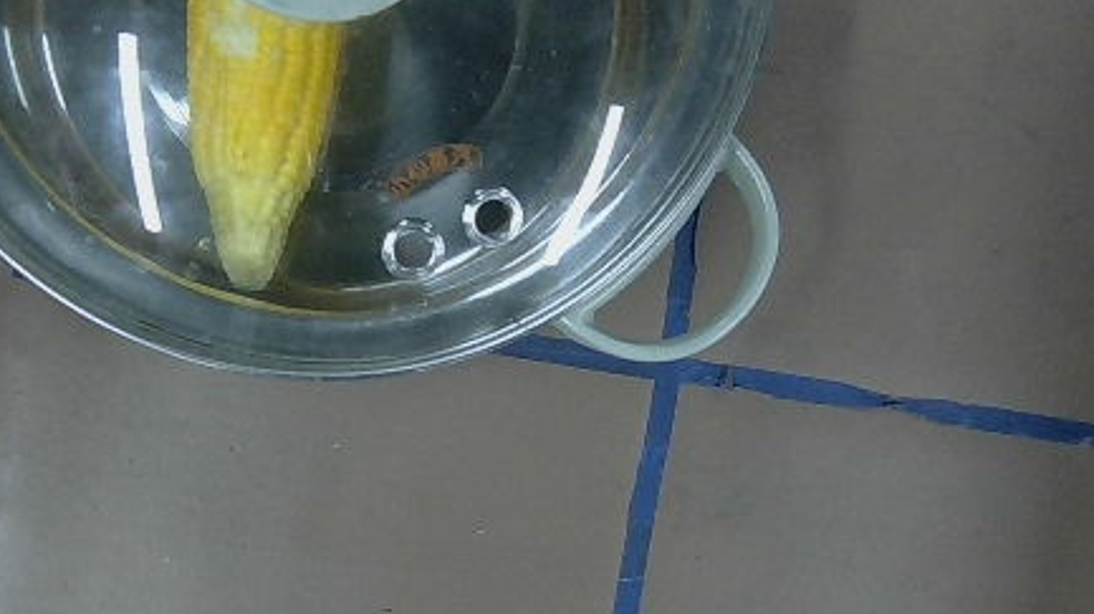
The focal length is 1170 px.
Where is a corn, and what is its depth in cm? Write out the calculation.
Position in the image: (264, 72)
Endpoints: (193, 123), (329, 123)
Span in the image = 329 − 193 = 136 px
True span ≈ 4.1 cm
Depth = focal length × true span ÷ span in the image = 1170 × 4.1 ÷ 136 = 35.3 cm
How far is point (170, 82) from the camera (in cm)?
38.8
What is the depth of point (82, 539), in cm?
43.7
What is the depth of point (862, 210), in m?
0.46
